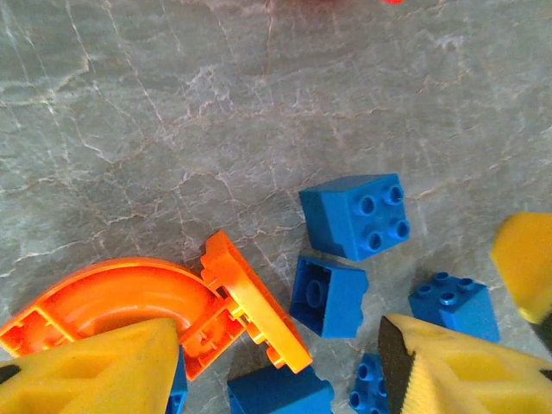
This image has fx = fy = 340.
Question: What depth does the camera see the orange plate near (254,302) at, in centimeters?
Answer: 13.4

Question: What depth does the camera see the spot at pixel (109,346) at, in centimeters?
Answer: 7.3

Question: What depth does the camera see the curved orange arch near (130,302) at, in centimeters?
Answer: 13.2

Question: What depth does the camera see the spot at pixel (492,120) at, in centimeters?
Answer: 23.9

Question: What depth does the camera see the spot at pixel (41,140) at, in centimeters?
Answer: 12.8

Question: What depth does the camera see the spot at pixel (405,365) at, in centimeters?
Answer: 7.5

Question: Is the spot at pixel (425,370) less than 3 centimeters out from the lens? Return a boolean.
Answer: False

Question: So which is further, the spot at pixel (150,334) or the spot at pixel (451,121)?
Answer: spot at pixel (451,121)

